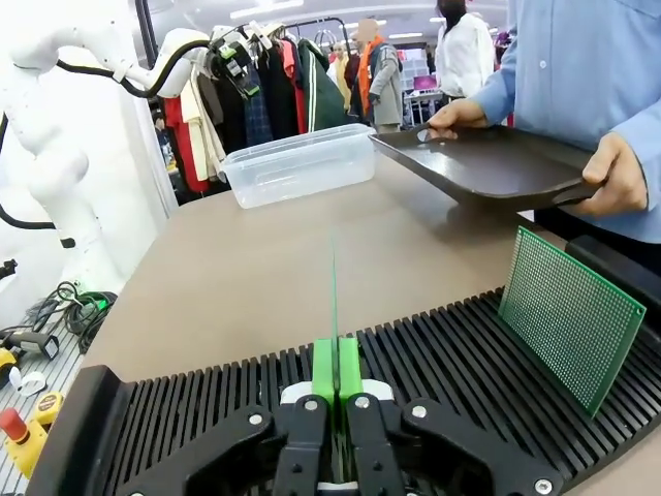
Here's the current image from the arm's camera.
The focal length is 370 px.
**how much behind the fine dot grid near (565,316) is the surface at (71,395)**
35 mm behind.

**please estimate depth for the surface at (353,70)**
Close to 3299 mm.

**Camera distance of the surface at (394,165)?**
I'd say 869 mm.

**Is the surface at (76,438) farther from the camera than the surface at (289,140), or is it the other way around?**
The surface at (289,140) is more distant.

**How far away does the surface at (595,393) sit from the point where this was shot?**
It's 166 mm away.

